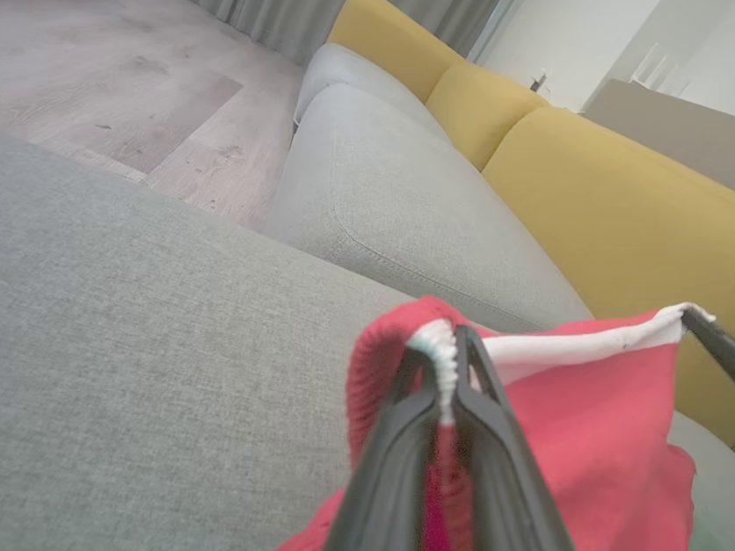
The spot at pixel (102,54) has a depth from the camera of 5.0 ft.
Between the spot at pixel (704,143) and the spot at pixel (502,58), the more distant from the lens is the spot at pixel (502,58).
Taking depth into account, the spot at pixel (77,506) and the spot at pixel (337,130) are 2.8 ft apart.
